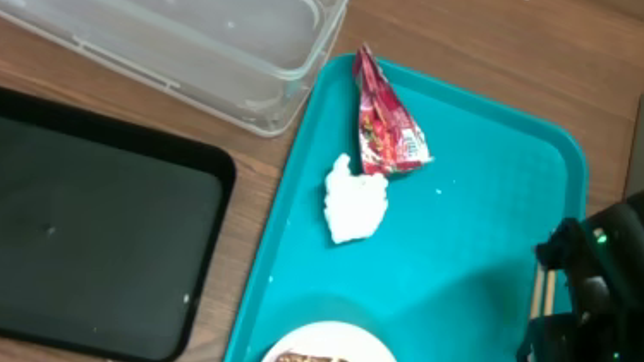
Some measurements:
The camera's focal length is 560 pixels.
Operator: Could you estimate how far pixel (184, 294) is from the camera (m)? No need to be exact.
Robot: Around 0.47 meters.
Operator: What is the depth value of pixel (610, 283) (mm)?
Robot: Around 327 millimeters.
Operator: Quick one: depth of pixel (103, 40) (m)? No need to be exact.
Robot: Around 0.51 meters.
